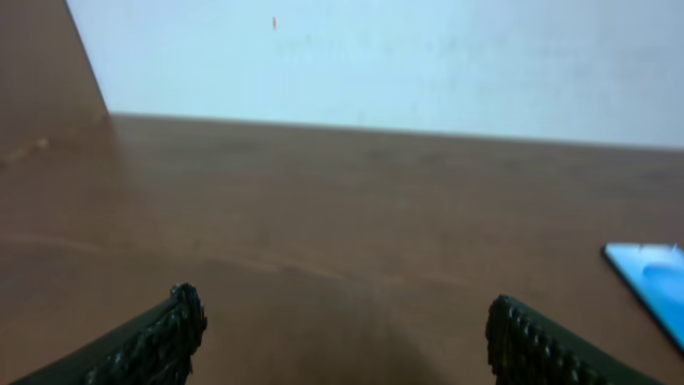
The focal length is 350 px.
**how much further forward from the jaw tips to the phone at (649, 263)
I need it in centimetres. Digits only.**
19.1

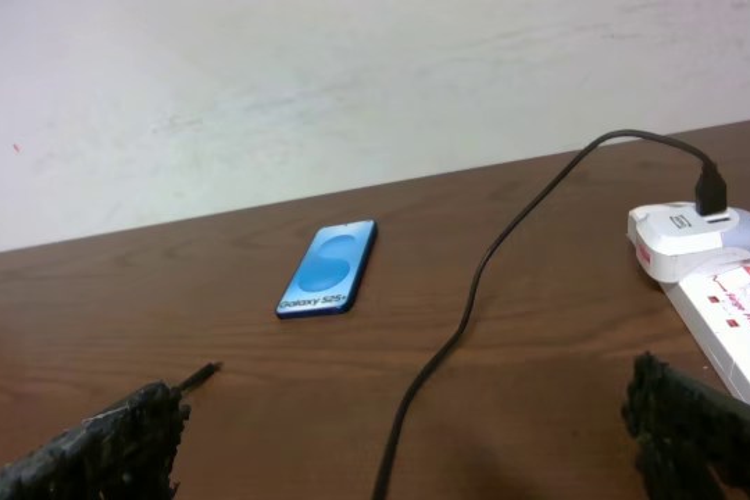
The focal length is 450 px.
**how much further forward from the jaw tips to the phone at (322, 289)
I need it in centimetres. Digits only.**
29.4

